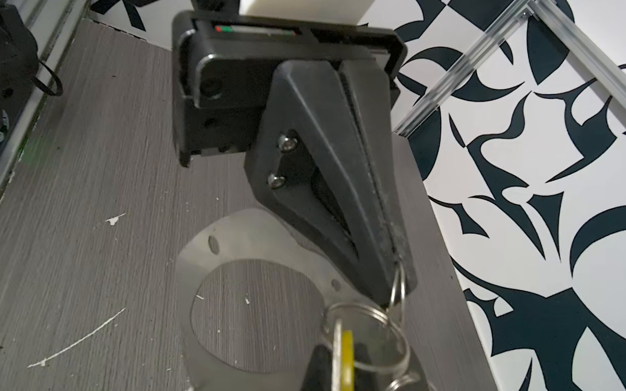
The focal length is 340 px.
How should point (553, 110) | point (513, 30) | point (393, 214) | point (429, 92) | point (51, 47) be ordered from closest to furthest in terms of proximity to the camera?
point (393, 214) < point (51, 47) < point (553, 110) < point (513, 30) < point (429, 92)

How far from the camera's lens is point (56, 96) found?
1.425 ft

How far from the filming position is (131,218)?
0.430m

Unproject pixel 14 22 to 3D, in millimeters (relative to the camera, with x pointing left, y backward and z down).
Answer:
(259, -309, -144)

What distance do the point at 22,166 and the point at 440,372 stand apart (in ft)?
2.014

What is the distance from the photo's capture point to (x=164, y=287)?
41.0 cm

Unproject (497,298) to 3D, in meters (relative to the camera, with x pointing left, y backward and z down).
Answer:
(-0.359, -0.652, 0.186)

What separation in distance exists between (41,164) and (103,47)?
0.222 meters

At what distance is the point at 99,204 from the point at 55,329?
0.130m

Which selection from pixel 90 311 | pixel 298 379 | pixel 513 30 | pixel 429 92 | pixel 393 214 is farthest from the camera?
pixel 429 92

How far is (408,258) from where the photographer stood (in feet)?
0.367

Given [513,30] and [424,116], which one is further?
[424,116]

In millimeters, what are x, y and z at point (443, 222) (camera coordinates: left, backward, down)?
(-307, -784, 58)

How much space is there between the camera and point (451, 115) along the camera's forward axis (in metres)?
0.808

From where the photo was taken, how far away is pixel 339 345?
3.47 inches

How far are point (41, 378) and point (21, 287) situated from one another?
0.080 meters

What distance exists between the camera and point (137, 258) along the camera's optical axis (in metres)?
0.410

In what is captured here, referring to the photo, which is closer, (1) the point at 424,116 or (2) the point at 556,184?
(2) the point at 556,184

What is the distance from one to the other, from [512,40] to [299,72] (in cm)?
77.7

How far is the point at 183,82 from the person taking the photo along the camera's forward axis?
12.1cm

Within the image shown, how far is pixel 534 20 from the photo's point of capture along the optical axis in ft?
2.137

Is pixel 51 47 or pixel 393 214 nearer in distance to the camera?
pixel 393 214

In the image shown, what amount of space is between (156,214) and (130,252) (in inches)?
2.10
